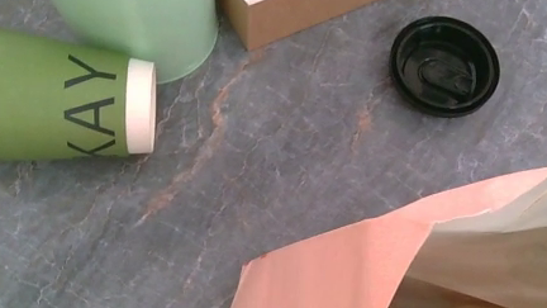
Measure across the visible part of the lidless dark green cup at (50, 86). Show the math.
True span ~ 7.1 cm
Edge pixels: (50, 39), (50, 159)
Span in the image = 159 - 39 = 120 px
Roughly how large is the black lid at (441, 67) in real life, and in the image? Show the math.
True span ~ 8.9 cm
Edge pixels: (390, 67), (498, 67)
Span in the image = 498 - 390 = 108 px
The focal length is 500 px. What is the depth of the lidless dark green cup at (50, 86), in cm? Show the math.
Distance from the camera = focal length * true span / span in the image = 500 * 7.1 / 120 = 29.6 cm
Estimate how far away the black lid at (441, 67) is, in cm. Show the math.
Distance from the camera = focal length * true span / span in the image = 500 * 8.9 / 108 = 41.2 cm
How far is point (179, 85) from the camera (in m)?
0.377
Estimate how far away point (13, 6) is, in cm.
36.9
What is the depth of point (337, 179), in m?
0.380
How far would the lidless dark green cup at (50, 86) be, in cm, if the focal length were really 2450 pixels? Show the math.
Distance from the camera = focal length * true span / span in the image = 2450 * 7.1 / 120 = 145.0 cm
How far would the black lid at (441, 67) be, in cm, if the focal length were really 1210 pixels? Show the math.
Distance from the camera = focal length * true span / span in the image = 1210 * 8.9 / 108 = 99.7 cm
